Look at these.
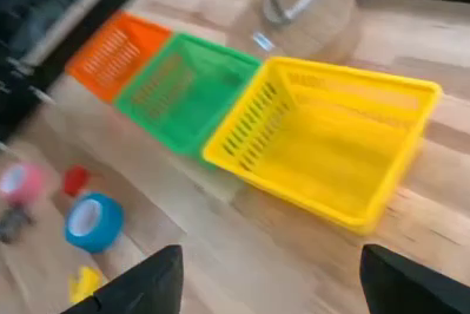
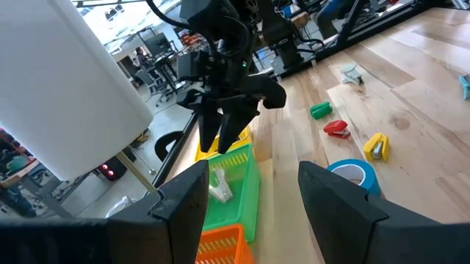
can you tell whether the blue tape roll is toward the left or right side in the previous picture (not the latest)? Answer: left
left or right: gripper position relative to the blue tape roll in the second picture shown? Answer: left
